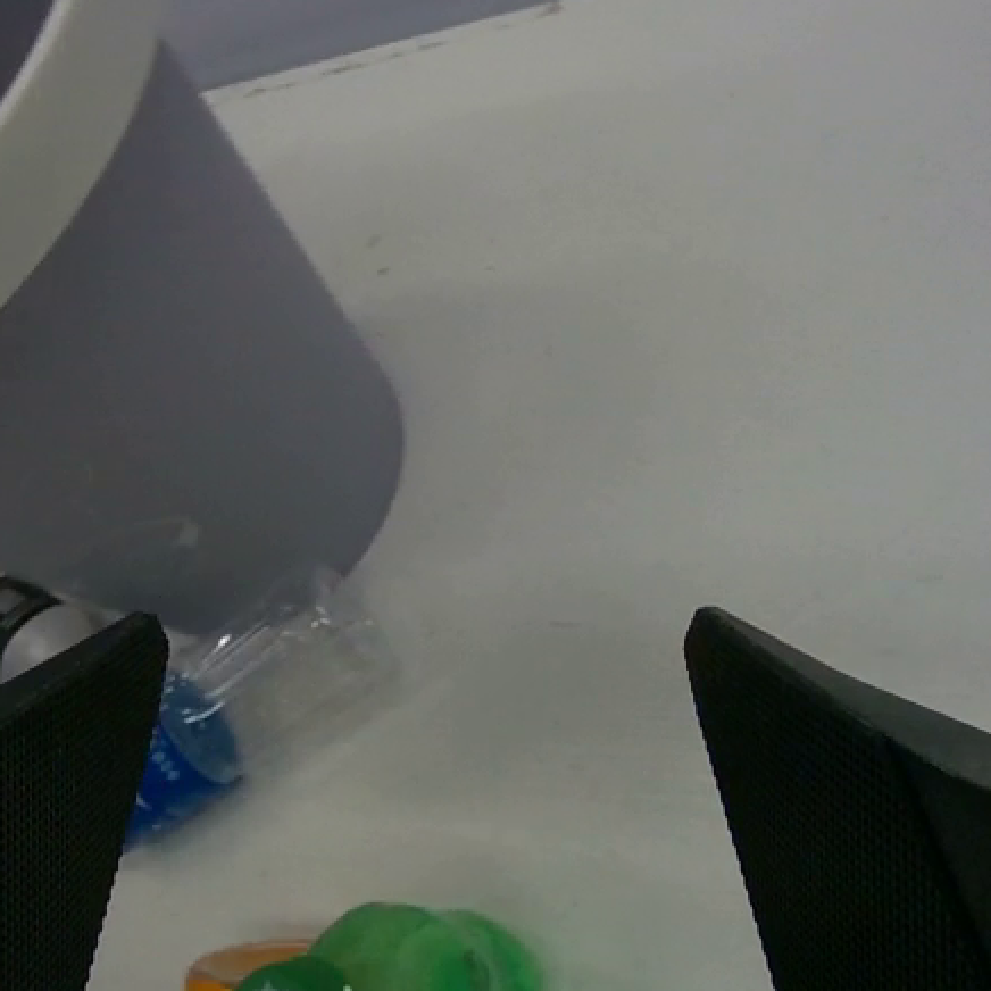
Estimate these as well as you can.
**Question:** what's the side-to-side gap from the fingers to the blue label at (180,762)
I need it in cm.
**Answer:** 11.1 to the left

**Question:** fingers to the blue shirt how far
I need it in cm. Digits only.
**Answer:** No blue shirt in this image

